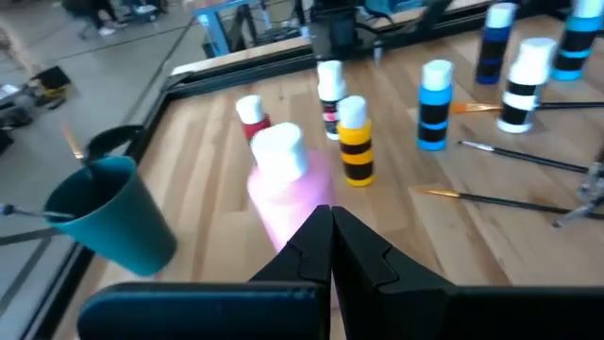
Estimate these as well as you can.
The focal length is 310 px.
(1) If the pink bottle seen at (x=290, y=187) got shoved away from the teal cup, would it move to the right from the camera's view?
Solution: Yes.
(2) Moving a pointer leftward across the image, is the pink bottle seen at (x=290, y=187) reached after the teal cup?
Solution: No.
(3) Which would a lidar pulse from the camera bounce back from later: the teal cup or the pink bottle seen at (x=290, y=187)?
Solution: The teal cup.
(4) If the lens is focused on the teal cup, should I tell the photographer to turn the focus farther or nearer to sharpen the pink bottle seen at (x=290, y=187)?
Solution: Nearer.
